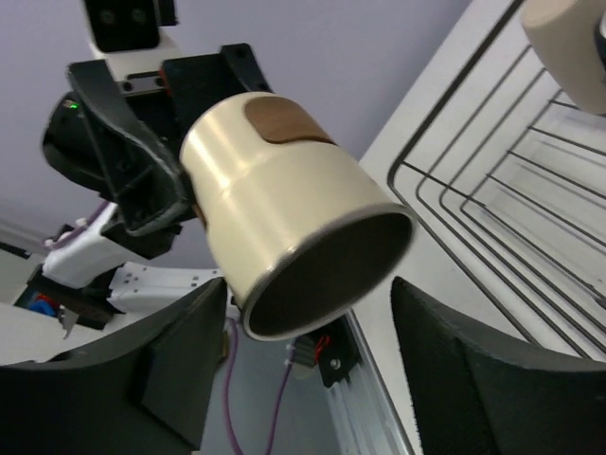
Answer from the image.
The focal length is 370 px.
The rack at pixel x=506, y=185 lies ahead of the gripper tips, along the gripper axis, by 20.8cm.
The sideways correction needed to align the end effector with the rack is 20.8cm right.
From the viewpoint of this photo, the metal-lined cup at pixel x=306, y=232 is 11.5cm away.
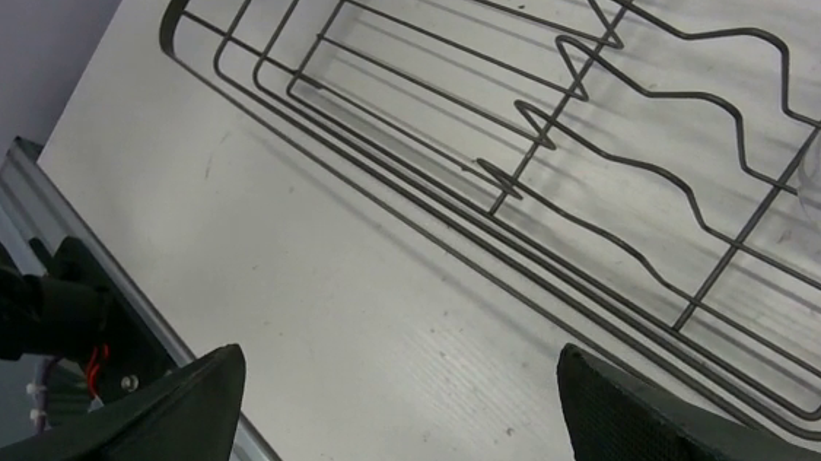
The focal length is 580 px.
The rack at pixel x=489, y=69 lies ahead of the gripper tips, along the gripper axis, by 23.6cm.
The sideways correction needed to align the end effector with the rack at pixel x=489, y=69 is 5.3cm right.
